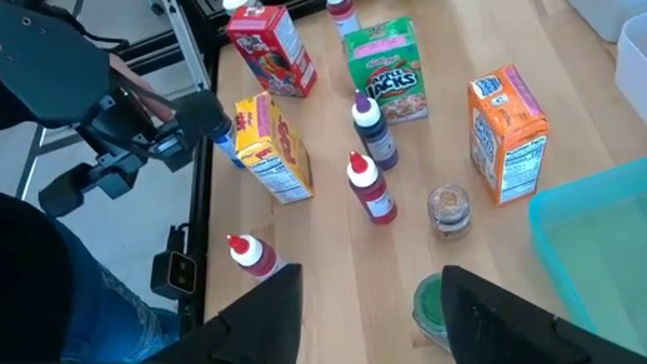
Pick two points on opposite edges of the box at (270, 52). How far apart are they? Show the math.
Real span: about 7.9 cm
Edges: (247, 64), (299, 38)
Span in pixels = sqrt((299 - 247)^2 + (64 - 38)^2) = 58 px
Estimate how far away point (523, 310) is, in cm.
7.7
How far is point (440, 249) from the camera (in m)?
0.43
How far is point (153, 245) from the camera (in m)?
1.68
